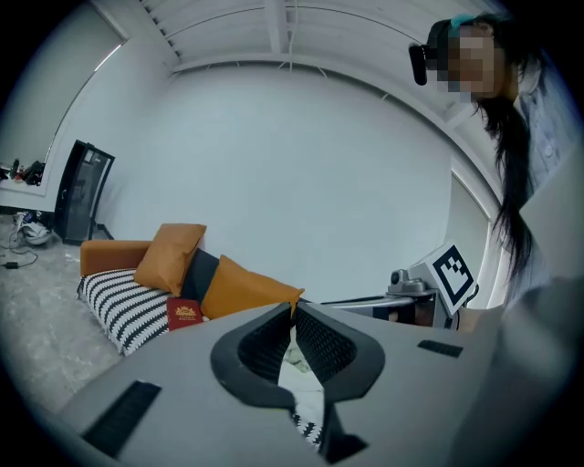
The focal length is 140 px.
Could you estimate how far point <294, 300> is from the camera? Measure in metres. 0.706
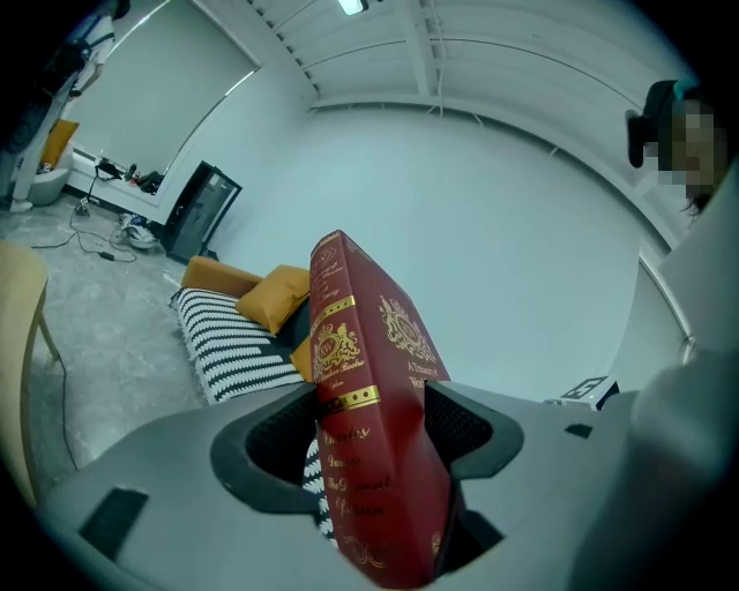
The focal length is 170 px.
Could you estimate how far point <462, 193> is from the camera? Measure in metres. 0.954
